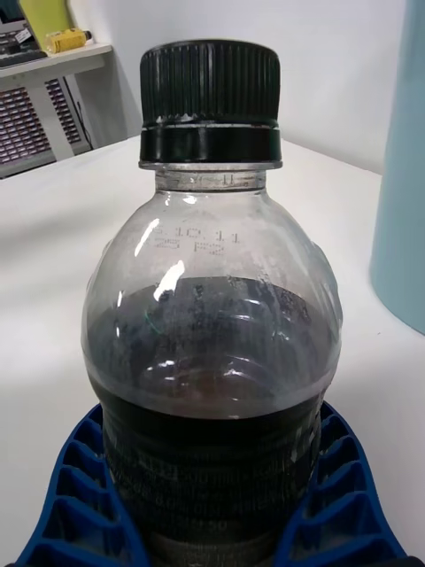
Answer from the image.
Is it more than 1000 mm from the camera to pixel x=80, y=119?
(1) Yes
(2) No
(1)
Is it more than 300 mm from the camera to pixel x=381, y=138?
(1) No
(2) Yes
(2)
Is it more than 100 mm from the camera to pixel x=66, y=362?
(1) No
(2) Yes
(2)
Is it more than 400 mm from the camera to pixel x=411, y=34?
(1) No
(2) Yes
(1)
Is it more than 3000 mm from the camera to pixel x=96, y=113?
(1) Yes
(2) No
(2)
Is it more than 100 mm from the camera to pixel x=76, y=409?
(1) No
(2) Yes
(2)
